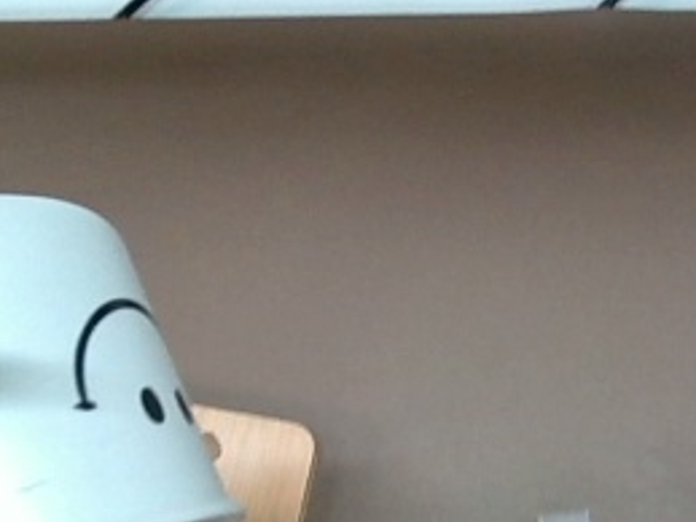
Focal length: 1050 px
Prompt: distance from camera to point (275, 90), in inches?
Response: I'd estimate 22.4 in.

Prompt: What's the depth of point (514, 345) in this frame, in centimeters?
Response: Estimated at 50.5 cm.

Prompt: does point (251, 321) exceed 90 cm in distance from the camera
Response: Nope

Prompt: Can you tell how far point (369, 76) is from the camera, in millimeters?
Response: Around 565 mm.

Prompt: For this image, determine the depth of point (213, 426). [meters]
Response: 0.505 m or so.

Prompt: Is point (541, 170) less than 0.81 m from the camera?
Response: Yep

